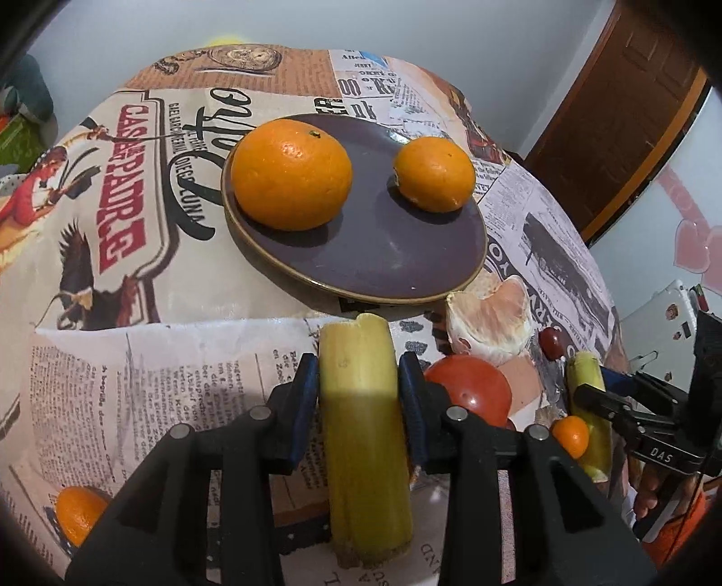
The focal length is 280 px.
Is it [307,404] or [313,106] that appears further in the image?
[313,106]

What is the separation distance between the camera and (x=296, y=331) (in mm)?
134

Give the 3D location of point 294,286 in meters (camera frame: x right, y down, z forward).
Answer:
(-0.036, -0.003, 0.146)

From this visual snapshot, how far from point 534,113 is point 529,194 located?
1.961 metres

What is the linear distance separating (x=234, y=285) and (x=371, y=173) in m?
0.139

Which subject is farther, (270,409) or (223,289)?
(223,289)

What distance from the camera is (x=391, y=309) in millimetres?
157

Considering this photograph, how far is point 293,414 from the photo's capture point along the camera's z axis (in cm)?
7.7

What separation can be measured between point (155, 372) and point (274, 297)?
0.074 metres

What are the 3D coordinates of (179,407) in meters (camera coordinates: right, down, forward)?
(-0.081, 0.052, 0.096)

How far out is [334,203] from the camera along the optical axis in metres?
0.138

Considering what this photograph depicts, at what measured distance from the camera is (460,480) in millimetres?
49

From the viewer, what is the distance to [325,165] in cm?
12.5

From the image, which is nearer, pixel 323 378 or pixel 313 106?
pixel 323 378

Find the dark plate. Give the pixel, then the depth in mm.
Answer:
[384, 252], 172 mm

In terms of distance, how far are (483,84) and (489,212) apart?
62.91 inches

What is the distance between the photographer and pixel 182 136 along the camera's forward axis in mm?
193

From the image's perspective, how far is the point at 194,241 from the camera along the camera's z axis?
0.134 meters
